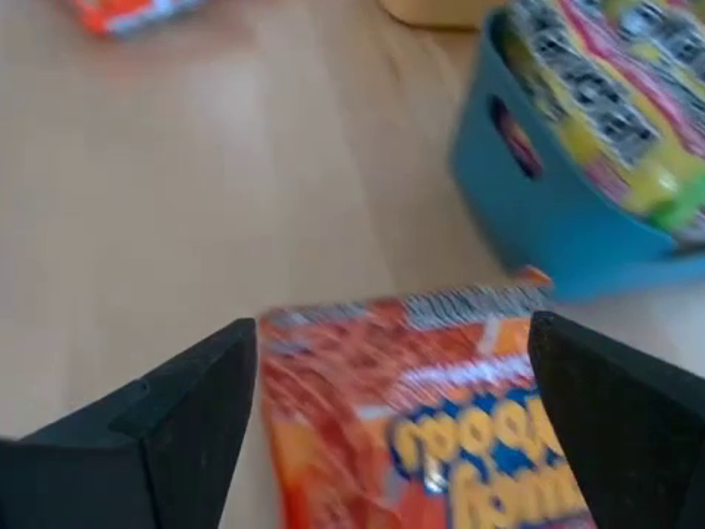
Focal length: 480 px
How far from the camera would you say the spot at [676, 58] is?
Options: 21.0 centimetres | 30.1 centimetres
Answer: 21.0 centimetres
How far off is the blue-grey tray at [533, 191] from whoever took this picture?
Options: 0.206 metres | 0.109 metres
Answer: 0.206 metres
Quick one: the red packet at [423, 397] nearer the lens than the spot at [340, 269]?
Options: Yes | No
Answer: Yes
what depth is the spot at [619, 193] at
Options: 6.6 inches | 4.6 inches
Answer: 6.6 inches
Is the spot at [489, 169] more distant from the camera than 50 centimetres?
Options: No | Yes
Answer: No
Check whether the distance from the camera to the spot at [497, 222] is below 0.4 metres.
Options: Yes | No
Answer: Yes
